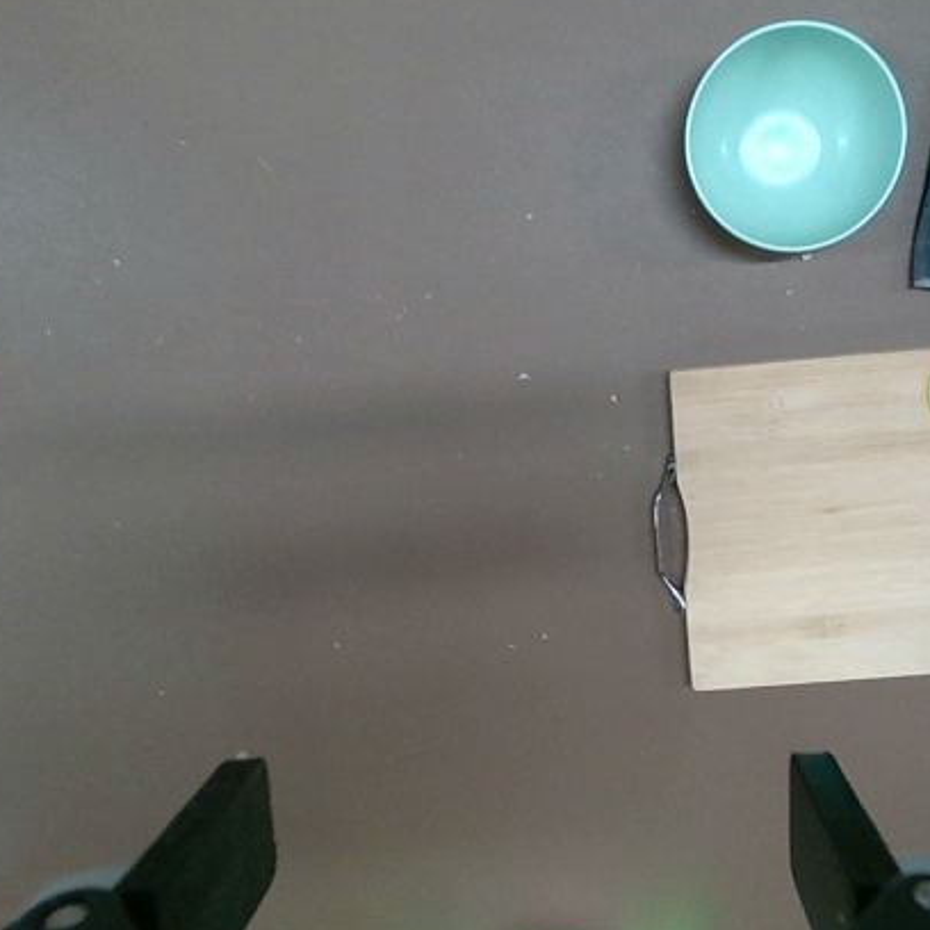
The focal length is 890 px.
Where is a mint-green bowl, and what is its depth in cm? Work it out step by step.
Position in the image: (796, 115)
Endpoints: (796, 21), (796, 251)
Size in pixels = 251 - 21 = 230 px
True size: about 13.6 cm
Distance = focal length * true size / size in pixels = 890 * 13.6 / 230 = 52.6 cm
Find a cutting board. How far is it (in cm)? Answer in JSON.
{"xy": [855, 529], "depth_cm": 62.2}
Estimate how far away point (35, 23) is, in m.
0.57
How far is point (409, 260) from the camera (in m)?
0.60
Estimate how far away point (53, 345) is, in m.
0.62
